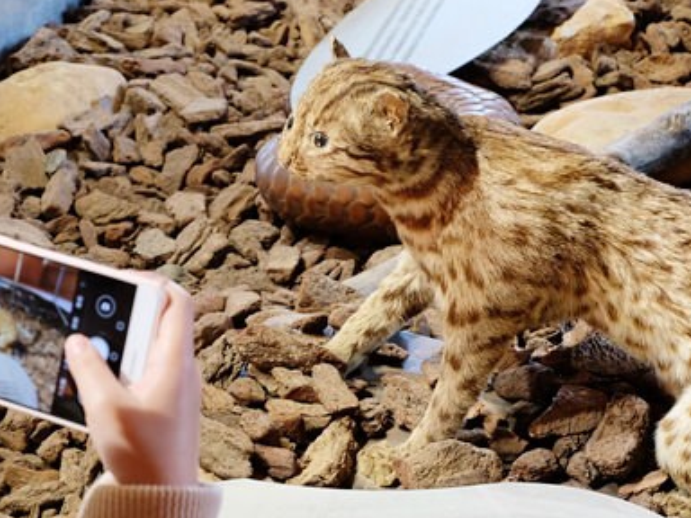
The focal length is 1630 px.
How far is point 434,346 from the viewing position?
4.06m

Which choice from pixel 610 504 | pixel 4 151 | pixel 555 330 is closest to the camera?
pixel 610 504

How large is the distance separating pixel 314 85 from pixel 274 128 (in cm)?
127

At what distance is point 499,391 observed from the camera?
3.78m

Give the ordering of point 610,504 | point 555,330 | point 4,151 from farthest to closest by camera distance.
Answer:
point 4,151, point 555,330, point 610,504

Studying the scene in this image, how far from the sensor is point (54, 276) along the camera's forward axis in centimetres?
195

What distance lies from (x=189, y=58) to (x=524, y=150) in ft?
6.69

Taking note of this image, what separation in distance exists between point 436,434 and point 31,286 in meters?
1.78

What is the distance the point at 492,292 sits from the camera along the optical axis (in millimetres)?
3493

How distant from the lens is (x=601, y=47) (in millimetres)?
5385

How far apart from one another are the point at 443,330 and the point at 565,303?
0.92 feet

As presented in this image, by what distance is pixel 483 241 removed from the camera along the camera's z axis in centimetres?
348

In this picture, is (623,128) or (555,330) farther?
(623,128)

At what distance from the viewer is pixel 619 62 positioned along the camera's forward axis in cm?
532

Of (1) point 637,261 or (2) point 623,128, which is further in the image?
(2) point 623,128

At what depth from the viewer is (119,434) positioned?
1753 millimetres

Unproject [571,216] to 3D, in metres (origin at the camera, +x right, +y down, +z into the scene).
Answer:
(0.47, -0.09, 3.47)

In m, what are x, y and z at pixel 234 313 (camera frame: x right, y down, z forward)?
(-0.28, 0.14, 4.07)

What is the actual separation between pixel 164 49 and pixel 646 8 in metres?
1.61

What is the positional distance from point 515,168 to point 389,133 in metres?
0.29

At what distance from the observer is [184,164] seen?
15.8 ft

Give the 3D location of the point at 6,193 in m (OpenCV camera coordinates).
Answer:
(-0.97, -0.19, 4.61)

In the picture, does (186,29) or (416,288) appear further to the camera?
(186,29)
